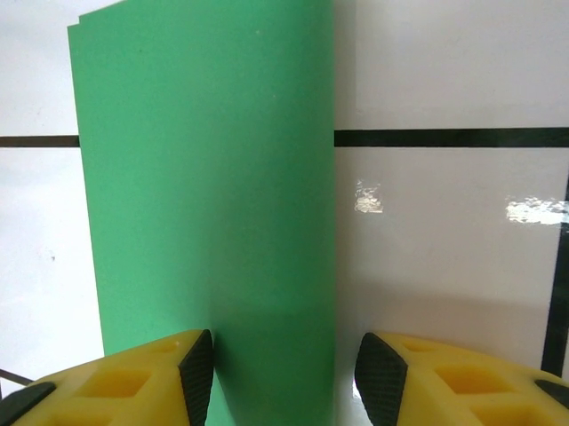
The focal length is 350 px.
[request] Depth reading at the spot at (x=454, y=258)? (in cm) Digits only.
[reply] 7.7
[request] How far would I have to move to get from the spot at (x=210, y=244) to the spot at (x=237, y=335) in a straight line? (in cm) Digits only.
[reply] 2.5
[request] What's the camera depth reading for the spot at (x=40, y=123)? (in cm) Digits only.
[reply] 11.8
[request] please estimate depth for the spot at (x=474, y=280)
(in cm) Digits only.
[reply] 7.6
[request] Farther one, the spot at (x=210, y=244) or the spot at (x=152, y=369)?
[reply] spot at (x=210, y=244)
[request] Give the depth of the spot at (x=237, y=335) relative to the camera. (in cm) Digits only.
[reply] 9.0
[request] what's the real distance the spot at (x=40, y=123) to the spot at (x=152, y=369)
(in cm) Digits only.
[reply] 9.7
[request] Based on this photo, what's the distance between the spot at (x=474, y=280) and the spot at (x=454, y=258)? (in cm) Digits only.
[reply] 0.6
